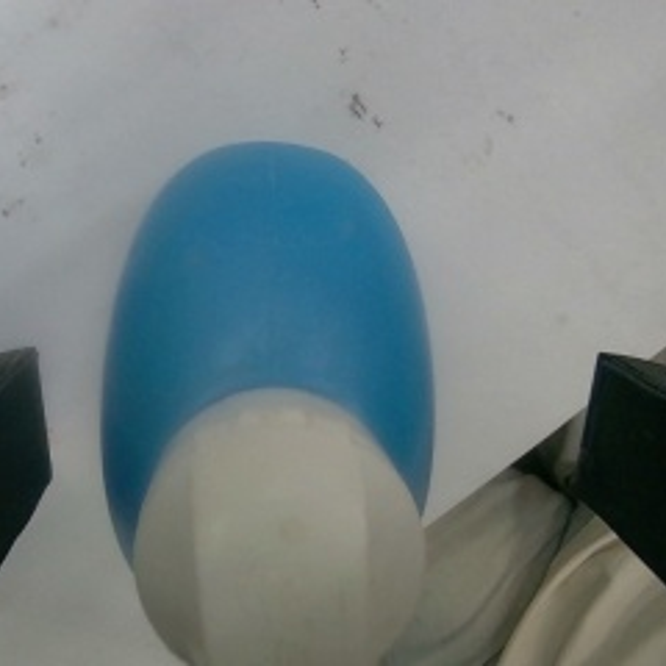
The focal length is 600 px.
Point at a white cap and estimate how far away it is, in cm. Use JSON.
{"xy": [281, 536], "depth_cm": 5.9}
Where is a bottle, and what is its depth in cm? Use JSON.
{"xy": [284, 303], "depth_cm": 8.0}
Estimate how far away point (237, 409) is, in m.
0.07
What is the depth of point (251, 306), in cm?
8.0
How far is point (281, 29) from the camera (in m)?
0.23
